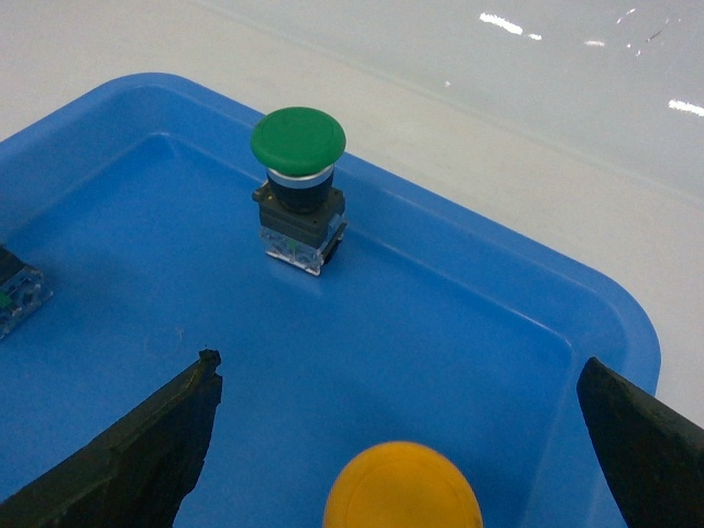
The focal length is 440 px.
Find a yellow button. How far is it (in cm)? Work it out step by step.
Pixel: (402, 485)
Endpoints: (333, 484), (469, 484)
Size in pixels = 469 - 333 = 136 px
Actual size ~ 3.3 cm
Distance = focal length * actual size / size in pixels = 440 * 3.3 / 136 = 10.7 cm
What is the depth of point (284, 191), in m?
0.18
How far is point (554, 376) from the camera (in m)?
0.21
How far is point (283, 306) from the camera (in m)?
0.21
